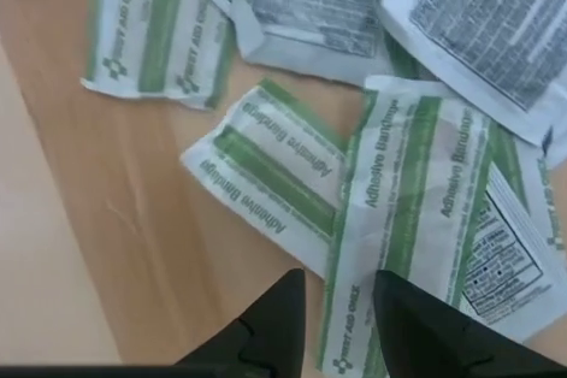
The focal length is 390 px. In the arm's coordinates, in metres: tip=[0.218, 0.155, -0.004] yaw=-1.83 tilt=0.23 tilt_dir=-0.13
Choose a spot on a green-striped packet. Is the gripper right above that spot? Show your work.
Green-striped packet: pixel (264, 163)
Spot straight below the gripper: (341, 281)
Error right in the image ≈ -0.021 m
Error up in the image ≈ 0.034 m
Image right, in the arm's axes = (cos(yaw), sin(yaw)) = (cos(-1.83), sin(-1.83)) = (-0.256, -0.967)
Image up, in the arm's axes = (-sin(yaw), cos(yaw)) = (0.967, -0.256)
Move = error right × image right + error up × image up = -0.021 × (-0.256, -0.967) + 0.034 × (0.967, -0.256) = (0.038, 0.012) m
New position = tip + move = (0.218, 0.155) + (0.038, 0.012) = (0.256, 0.167) m
Distance to move = √(0.038² + 0.012²) = 0.040 m
Lined up (within 0.02 m)? 0.040 ≥ 0.02, so no
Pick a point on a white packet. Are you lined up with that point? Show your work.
White packet: pixel (160, 55)
Spot straight below the gripper: (341, 281)
Error right in the image ≈ -0.048 m
Error up in the image ≈ 0.062 m
Image right, in the arm's axes = (cos(yaw), sin(yaw)) = (cos(-1.83), sin(-1.83)) = (-0.256, -0.967)
Image up, in the arm's axes = (-sin(yaw), cos(yaw)) = (0.967, -0.256)
Move = error right × image right + error up × image up = -0.048 × (-0.256, -0.967) + 0.062 × (0.967, -0.256) = (0.072, 0.031) m
New position = tip + move = (0.218, 0.155) + (0.072, 0.031) = (0.290, 0.186) m
Distance to move = √(0.072² + 0.031²) = 0.078 m
Lined up (within 0.02 m)? 0.078 ≥ 0.02, so no
